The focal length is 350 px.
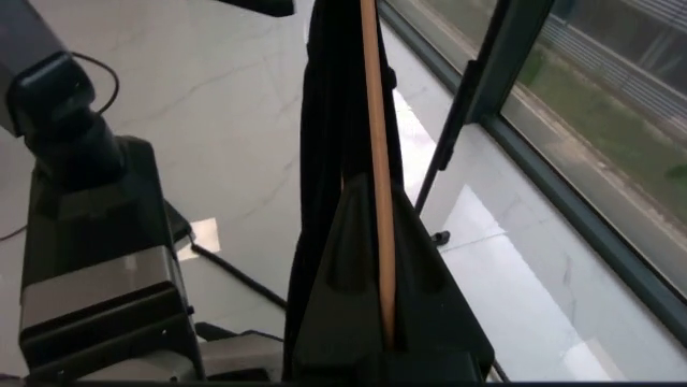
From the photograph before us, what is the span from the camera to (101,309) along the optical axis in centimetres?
34.6

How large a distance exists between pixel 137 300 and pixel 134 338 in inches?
1.53

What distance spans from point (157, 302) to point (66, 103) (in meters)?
0.233

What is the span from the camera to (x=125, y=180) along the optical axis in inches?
17.75

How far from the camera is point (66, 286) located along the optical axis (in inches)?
13.99

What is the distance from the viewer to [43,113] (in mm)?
353

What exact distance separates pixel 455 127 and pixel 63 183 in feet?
2.440

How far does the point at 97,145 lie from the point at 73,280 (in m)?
0.160

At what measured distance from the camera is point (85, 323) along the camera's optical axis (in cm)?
33.7

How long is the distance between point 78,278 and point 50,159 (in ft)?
0.477

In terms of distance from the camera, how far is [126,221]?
1.358 feet

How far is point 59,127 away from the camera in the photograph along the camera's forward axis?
1.225ft

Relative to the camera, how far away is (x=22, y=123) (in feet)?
1.159

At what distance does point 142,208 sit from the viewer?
1.411ft

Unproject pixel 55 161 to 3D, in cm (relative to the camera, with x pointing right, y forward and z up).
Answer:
(-33.3, 39.8, 3.7)

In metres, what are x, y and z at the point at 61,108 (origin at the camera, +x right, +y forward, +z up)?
(-0.298, 0.365, 0.091)

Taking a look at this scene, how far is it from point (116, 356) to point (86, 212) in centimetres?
17.7

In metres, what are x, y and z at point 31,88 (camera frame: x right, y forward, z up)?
(-0.301, 0.333, 0.102)
